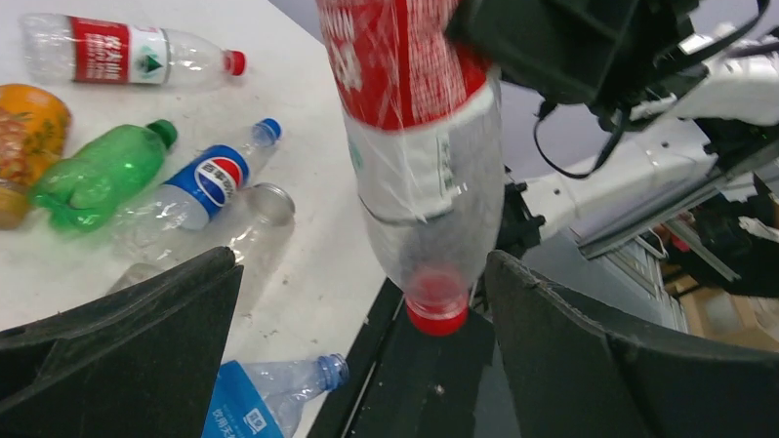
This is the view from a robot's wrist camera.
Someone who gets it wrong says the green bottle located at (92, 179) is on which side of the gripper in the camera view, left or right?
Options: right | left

right

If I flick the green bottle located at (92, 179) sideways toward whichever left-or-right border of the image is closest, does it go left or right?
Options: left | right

left

